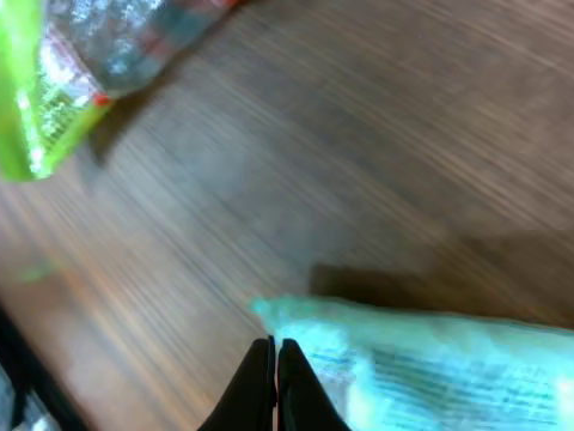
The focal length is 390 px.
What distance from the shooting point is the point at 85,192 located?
20.6cm

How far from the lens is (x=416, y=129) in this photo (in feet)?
0.355

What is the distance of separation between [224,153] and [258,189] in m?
0.020

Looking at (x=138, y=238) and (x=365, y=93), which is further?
(x=138, y=238)

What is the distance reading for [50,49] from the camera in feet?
0.493

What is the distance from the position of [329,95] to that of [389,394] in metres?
0.090

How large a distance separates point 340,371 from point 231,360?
72 millimetres

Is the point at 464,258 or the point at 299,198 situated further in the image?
the point at 299,198

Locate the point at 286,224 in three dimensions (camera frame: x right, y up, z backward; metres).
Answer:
(0.000, -0.003, -0.139)

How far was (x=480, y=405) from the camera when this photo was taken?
0.101 m

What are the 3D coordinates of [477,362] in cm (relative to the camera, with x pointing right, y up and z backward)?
(4.8, -3.7, -9.9)

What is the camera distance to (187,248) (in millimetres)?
172

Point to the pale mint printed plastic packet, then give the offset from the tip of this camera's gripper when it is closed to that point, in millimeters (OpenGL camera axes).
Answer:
(471, 371), offset (50, -5, -5)

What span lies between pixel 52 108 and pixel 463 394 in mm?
185

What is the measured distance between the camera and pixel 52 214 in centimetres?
23.2

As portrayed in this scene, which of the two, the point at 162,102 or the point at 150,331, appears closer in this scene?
the point at 162,102

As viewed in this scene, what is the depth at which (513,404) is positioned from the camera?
0.320 ft

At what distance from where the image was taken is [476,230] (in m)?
0.106
